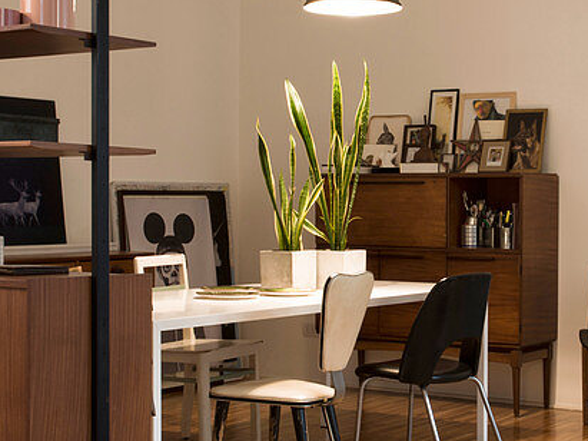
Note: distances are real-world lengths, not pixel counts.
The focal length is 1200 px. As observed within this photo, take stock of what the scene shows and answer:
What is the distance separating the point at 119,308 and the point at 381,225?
404 cm

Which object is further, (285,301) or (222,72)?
(222,72)

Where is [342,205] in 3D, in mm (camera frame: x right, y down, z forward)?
(230, -70, 5620)

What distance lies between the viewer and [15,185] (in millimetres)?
6588

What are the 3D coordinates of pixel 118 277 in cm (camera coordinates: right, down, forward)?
(-45, 15, 320)

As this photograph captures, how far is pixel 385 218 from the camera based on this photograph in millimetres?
7076

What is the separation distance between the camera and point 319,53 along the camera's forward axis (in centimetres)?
788

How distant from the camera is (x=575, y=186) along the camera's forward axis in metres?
6.88

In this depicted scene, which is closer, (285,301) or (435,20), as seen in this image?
(285,301)

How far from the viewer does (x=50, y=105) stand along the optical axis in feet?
19.1

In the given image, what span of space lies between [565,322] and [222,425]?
301cm

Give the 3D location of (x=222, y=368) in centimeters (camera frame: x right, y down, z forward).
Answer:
(-34, 73, 597)

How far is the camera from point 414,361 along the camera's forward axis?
16.1ft

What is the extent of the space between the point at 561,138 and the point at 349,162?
1.89m

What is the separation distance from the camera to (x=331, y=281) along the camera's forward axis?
4.48 m

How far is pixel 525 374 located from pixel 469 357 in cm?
167

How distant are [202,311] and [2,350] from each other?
53.7 inches

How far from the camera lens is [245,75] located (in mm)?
8276

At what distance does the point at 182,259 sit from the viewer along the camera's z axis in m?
5.41

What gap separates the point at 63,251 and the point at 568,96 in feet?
9.80
